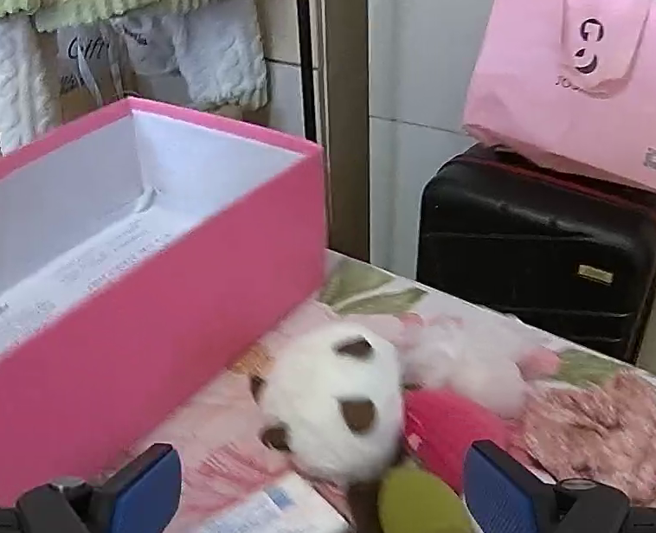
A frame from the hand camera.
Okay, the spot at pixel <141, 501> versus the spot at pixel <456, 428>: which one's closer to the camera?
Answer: The spot at pixel <141, 501>
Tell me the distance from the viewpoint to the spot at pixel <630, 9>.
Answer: 751 mm
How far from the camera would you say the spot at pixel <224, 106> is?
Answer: 1346 mm
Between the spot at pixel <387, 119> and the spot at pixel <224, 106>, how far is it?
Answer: 393 mm
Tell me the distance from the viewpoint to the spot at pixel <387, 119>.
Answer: 1143 mm
